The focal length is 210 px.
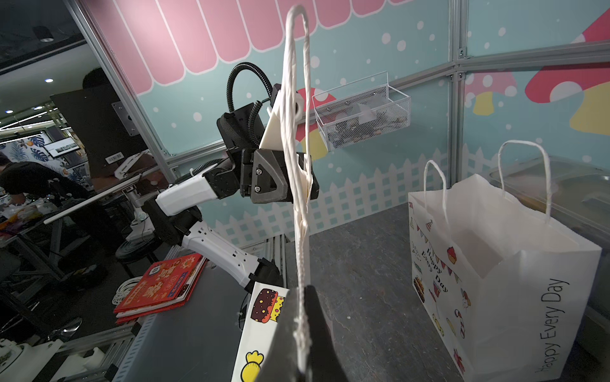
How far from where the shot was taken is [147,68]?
631mm

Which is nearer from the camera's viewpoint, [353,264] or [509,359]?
[509,359]

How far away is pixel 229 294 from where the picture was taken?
71.5 cm

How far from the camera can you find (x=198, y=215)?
55.0 centimetres

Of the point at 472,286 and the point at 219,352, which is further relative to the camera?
the point at 219,352

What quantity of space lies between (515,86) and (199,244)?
0.908 meters

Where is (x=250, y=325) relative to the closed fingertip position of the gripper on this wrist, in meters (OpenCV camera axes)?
(-0.063, 0.113, 0.171)

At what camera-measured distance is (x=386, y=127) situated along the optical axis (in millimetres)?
629

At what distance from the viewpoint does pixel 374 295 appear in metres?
0.571

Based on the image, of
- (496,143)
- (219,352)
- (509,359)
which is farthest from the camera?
(496,143)

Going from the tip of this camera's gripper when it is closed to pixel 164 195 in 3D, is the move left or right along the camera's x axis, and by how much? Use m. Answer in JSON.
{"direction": "left", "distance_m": 0.310}

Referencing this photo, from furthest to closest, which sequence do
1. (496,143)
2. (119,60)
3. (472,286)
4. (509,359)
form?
(496,143), (119,60), (509,359), (472,286)

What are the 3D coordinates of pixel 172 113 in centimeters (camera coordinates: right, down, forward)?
(-40.9, -21.3, 68.4)

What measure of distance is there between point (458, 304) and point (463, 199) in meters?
0.198

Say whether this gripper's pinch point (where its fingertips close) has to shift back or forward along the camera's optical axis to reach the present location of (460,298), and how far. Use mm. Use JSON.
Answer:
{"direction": "forward", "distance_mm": 230}

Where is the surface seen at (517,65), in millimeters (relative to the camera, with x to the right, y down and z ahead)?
(535, -272, 523)

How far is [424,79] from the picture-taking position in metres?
0.706

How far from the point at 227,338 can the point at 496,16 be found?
1.088 metres

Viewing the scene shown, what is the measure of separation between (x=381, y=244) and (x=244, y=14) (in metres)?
0.775

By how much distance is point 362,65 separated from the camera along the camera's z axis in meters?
0.690

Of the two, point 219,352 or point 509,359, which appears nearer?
point 509,359

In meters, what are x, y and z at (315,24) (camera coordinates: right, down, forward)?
(0.044, -0.444, 0.635)

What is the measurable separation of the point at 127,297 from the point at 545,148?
1374 mm

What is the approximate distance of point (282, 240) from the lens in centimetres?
87.6

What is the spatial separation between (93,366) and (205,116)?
767 millimetres

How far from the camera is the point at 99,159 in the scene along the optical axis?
717mm

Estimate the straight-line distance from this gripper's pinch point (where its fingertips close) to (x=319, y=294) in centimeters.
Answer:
58.1
